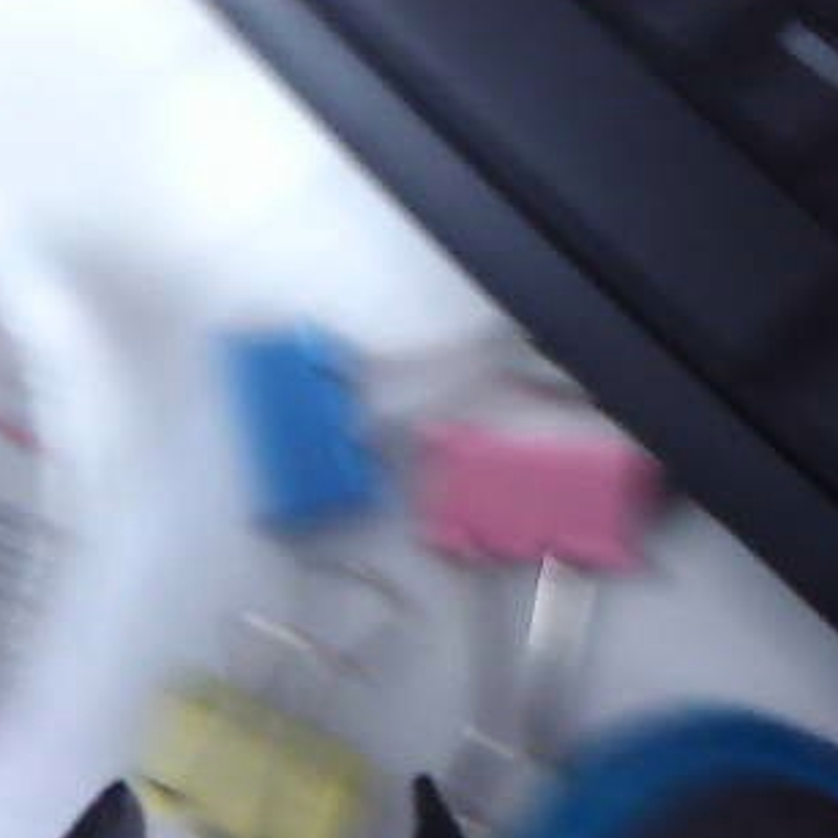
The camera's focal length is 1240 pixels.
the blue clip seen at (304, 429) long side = 1 inch
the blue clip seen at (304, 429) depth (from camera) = 6 inches
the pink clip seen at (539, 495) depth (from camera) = 6 inches
